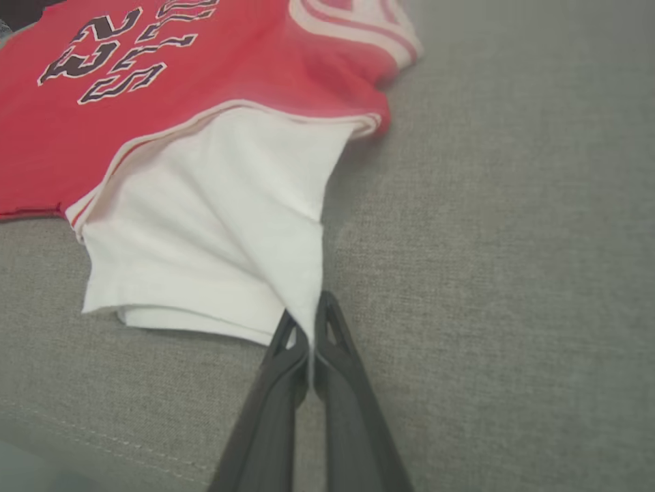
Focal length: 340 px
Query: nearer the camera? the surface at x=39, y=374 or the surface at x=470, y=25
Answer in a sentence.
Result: It looks like the surface at x=39, y=374 is nearer.
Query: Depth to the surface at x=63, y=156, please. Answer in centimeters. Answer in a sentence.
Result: Its depth is about 19.6 cm.
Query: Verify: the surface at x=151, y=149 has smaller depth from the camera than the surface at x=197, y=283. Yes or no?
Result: No.
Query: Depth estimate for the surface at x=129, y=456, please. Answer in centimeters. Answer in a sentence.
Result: It's roughly 11.6 cm from the lens.
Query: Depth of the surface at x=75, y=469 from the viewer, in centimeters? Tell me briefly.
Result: 11.9 cm, roughly.
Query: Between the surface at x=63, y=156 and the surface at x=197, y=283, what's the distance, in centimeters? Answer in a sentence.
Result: The distance is about 15.0 cm.
